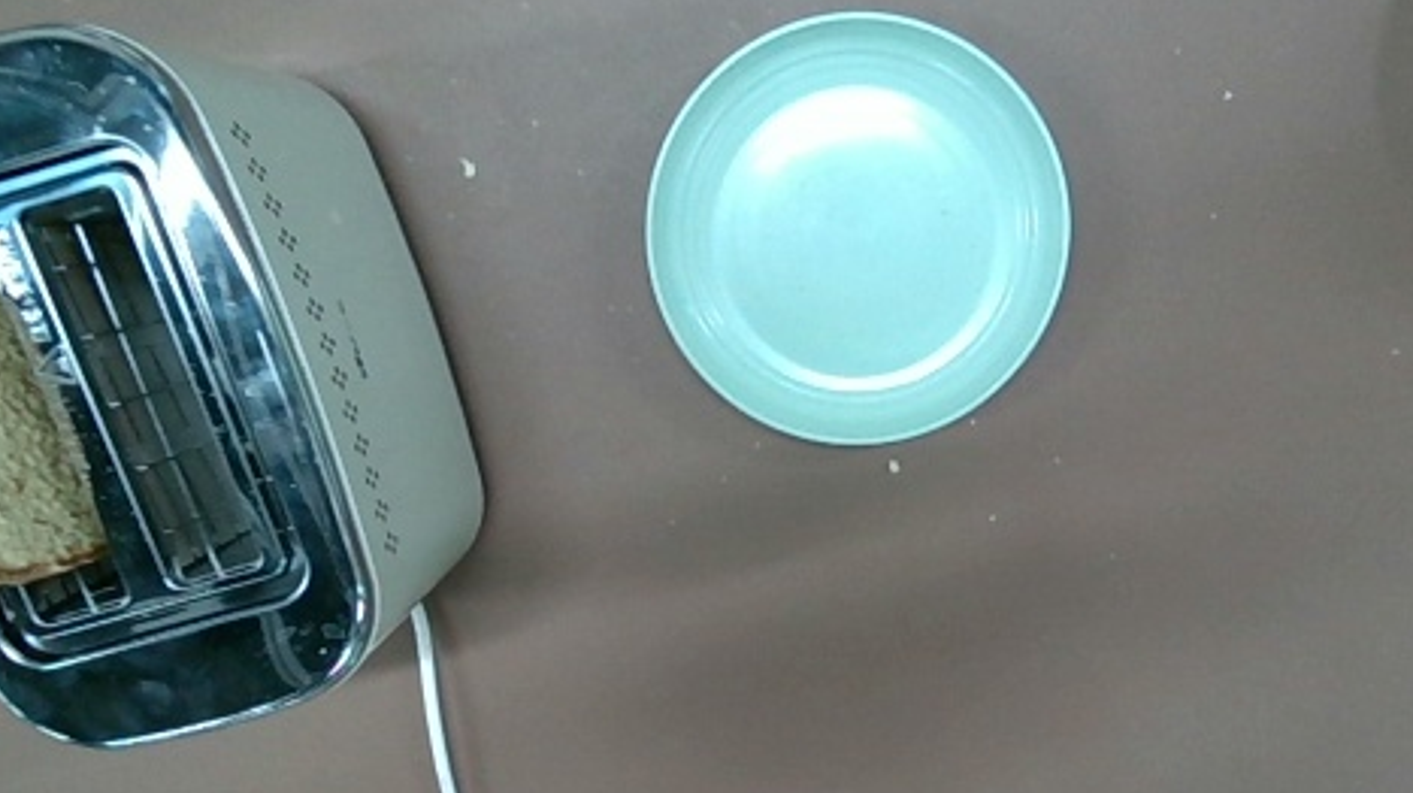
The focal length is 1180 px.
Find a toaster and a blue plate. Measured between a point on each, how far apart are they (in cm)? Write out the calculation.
Toaster: pixel (180, 216), depth ≈ 39.1 cm
Blue plate: pixel (860, 207), depth ≈ 56.4 cm
Difference in the image plane ≈ 24.0 cm
Depth difference = 56.4 - 39.1 = 17.3 cm
Total distance = √(difference in the image plane² + depth difference²) = √(24.0² + 17.3²) = 29.6 cm
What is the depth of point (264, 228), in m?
0.412
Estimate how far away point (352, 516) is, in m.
0.426
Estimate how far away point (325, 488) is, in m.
0.417
